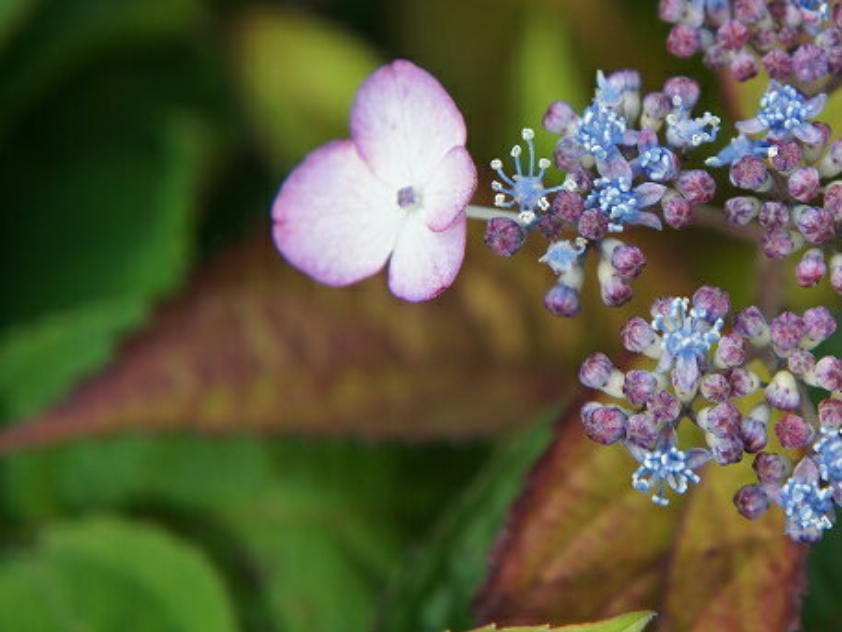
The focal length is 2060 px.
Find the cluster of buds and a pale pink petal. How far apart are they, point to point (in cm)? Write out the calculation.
Cluster of buds: at (748, 413), depth: about 19.7 cm
Pale pink petal: at (336, 216), depth: about 20.7 cm
Offset across the image: about 4.5 cm
Depth offset = 20.7 - 19.7 = 1.0 cm
Total distance = sqrt(offset across the image^2 + depth offset^2) = sqrt(4.5^2 + 1.0^2) = 4.6 cm
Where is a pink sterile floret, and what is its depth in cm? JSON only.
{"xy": [384, 190], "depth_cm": 20.7}
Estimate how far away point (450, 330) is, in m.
0.25
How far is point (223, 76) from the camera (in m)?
0.31
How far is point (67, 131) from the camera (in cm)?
30.5
